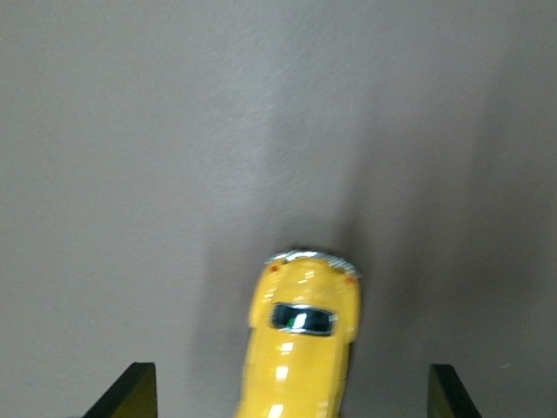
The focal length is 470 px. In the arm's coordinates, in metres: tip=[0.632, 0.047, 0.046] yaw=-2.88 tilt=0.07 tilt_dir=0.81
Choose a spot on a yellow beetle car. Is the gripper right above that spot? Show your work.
Yellow beetle car: at (304, 309)
Where the gripper would land: (300, 347)
Gap right in the picture ~ 0.001 m
Gap up in the picture ~ 0.015 m
Picture right, in the arm's axes = (cos(yaw), sin(yaw)) = (cos(-2.88), sin(-2.88)) = (-0.966, -0.259)
Picture up, in the arm's axes = (-sin(yaw), cos(yaw)) = (0.259, -0.966)
Move = gap right * picture right + gap up * picture up = 0.001 * (-0.966, -0.259) + 0.015 * (0.259, -0.966) = (0.003, -0.015) m
Goal = tip + move = (0.632, 0.047) + (0.003, -0.015) = (0.635, 0.032) m
Distance to move = sqrt(0.003**2 + (-0.015)**2) = 0.015 m
Lined up (within 0.02 m)? 0.015 < 0.02, so yes
